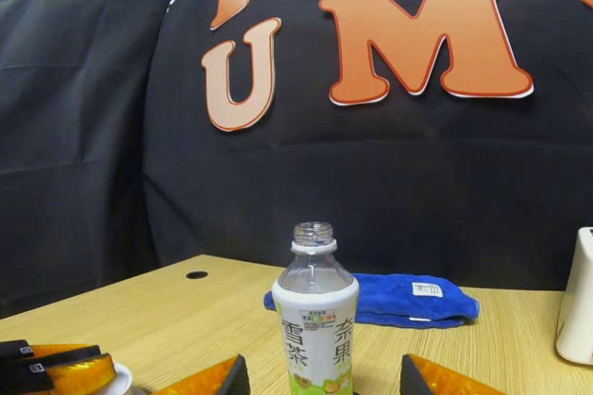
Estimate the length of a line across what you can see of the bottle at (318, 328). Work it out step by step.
Real size: about 4.4 cm
Opposite edges: (281, 328), (352, 328)
Apparent size = 352 - 281 = 71 px
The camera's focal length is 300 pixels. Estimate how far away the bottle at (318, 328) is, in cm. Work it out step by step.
Distance from the camera = focal length * real size / apparent size = 300 * 4.4 / 71 = 18.6 cm
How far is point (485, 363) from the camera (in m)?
0.281
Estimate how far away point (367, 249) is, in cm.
53.8
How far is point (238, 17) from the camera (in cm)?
58.2
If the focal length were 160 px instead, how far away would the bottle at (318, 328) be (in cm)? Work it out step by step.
Distance from the camera = focal length * real size / apparent size = 160 * 4.4 / 71 = 9.9 cm
